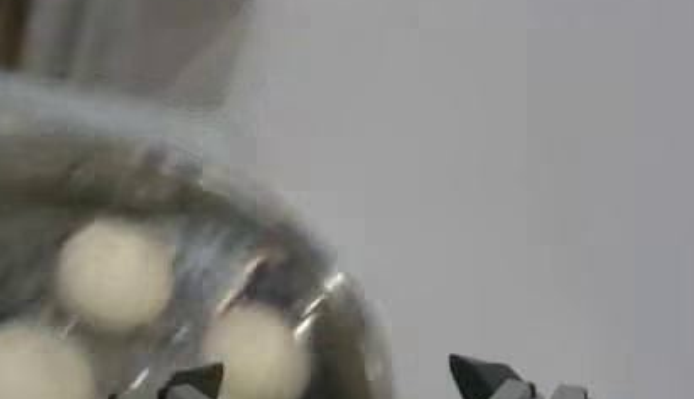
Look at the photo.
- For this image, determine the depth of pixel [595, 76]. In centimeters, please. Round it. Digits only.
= 50
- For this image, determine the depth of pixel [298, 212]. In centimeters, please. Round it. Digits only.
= 79
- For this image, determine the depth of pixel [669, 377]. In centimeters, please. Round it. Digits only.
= 43
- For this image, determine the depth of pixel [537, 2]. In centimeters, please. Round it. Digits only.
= 55
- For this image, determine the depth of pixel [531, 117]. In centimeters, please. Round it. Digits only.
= 54
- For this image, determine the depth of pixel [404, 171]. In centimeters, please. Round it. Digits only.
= 66
